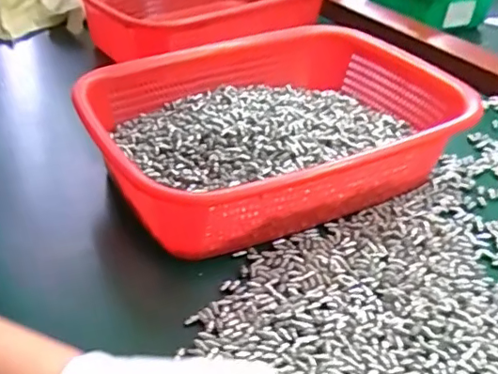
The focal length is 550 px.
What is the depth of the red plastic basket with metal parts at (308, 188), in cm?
45.1
